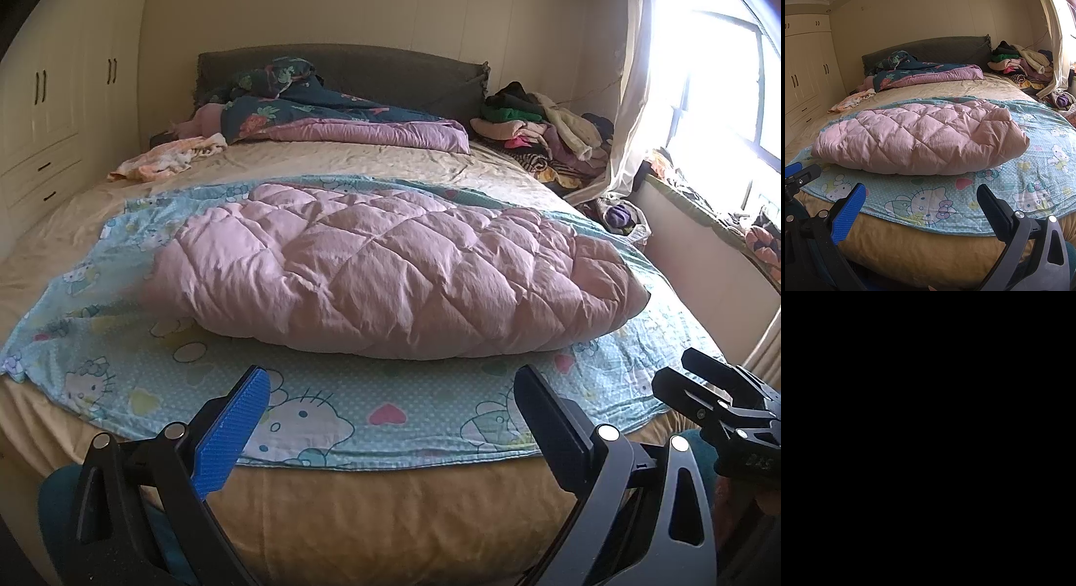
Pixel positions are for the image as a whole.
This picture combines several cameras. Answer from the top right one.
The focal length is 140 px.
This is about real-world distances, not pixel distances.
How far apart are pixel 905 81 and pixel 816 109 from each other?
5.782 ft

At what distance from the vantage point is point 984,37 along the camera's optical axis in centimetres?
153.7

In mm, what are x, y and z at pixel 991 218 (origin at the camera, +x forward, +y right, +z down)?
(83, 46, 53)

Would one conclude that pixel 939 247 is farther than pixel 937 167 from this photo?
No

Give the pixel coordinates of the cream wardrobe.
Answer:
(788, 74)

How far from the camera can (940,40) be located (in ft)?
5.489

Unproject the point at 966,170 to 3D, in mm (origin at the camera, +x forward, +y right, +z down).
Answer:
(247, 67, 45)

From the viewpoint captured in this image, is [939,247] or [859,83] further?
[859,83]

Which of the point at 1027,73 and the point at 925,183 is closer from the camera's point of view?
the point at 925,183

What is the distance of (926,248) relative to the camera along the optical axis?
0.604ft

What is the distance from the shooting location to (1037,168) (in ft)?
0.829

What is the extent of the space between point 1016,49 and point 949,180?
2089 mm

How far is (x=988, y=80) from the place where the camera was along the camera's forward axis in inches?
46.13

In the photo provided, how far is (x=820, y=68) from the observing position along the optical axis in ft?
5.377

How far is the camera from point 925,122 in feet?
0.973

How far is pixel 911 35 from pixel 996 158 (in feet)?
8.042

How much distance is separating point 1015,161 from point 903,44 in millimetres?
2387

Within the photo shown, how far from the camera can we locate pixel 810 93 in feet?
4.994
